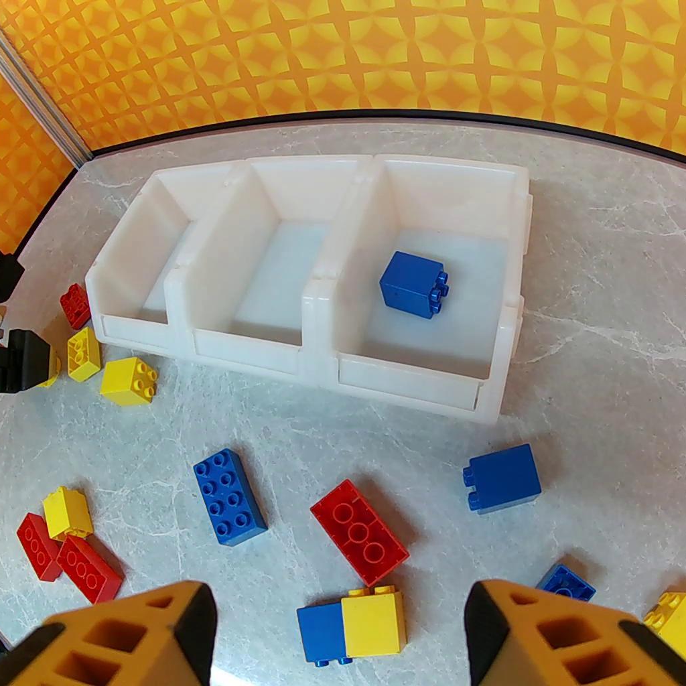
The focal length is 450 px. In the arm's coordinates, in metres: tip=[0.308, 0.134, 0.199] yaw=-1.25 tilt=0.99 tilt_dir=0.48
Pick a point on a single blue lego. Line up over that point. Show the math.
Single blue lego: at (412, 284)
Where the gripper would land: (405, 588)
Error right in the picture ≈ 0.022 m
Error up in the picture ≈ 0.201 m
Picture right, in the arm's axes = (cos(yaw), sin(yaw)) = (cos(-1.25), sin(-1.25)) = (0.315, -0.949)
Picture up, in the arm's axes = (-sin(yaw), cos(yaw)) = (0.949, 0.315)
Move = error right · picture right + error up · picture up = 0.022 · (0.315, -0.949) + 0.201 · (0.949, 0.315) = (0.198, 0.042) m
Goal = tip + move = (0.308, 0.134) + (0.198, 0.042) = (0.506, 0.176) m
Length of the move = √(0.198² + 0.042²) = 0.202 m
Already lined up (within 0.02 m)? 0.202 ≥ 0.02, so no
